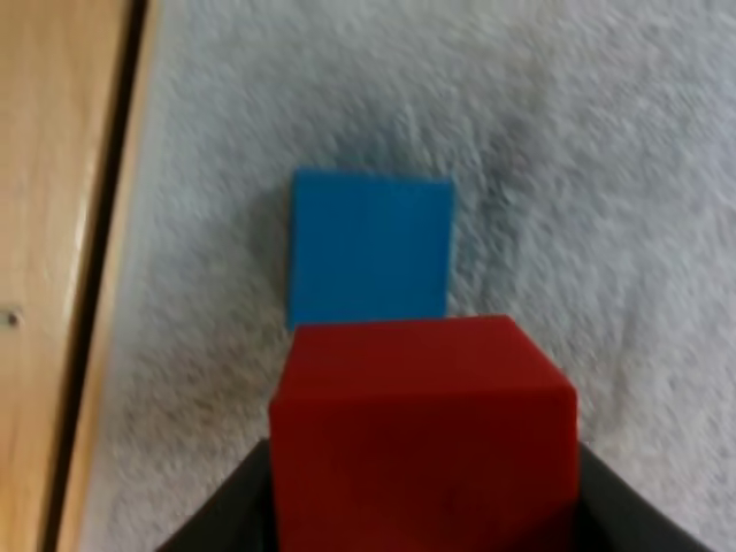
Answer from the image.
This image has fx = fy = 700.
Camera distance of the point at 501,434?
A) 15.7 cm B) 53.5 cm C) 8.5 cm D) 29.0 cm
C)
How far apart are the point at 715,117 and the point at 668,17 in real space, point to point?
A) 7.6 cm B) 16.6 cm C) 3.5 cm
C)
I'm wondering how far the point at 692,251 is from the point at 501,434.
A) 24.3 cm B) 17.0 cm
B)
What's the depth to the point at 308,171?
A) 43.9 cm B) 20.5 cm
B)
